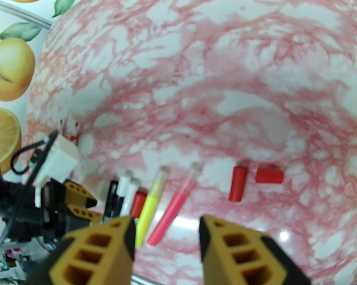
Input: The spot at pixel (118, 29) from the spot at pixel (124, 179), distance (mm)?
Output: ~284mm
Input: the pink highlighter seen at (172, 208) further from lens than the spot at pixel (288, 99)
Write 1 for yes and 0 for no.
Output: 1
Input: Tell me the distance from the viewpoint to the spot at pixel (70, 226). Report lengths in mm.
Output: ~191mm
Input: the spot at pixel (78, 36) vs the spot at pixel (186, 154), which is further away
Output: The spot at pixel (78, 36)
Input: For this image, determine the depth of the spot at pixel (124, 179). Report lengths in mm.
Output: ~253mm
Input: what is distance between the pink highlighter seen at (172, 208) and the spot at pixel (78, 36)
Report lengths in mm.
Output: ~467mm
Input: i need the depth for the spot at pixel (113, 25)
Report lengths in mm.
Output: ~329mm
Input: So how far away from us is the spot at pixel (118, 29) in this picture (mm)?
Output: ~318mm
